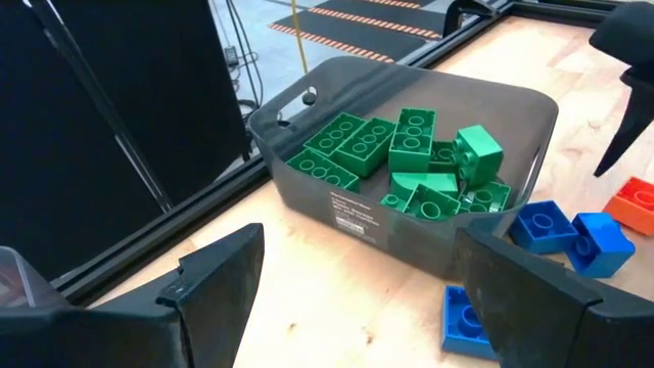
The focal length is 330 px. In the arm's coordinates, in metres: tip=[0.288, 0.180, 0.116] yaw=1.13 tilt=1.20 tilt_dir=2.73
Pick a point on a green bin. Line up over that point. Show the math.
Green bin: pixel (409, 165)
Where the gripper would land: below the picture
Error right in the picture ≈ 0.046 m
Error up in the picture ≈ 0.138 m
Picture right, in the arm's axes = (cos(yaw), sin(yaw)) = (cos(1.13), sin(1.13)) = (0.427, 0.904)
Picture up, in the arm's axes = (-sin(yaw), cos(yaw)) = (-0.904, 0.427)
Move = error right · picture right + error up · picture up = 0.046 · (0.427, 0.904) + 0.138 · (-0.904, 0.427) = (-0.105, 0.101) m
Target = tip + move = (0.288, 0.180) + (-0.105, 0.101) = (0.183, 0.281) m
Length of the move = √((-0.105)² + 0.101²) = 0.146 m
Lined up already (within 0.02 m)? 0.146 ≥ 0.02, so no
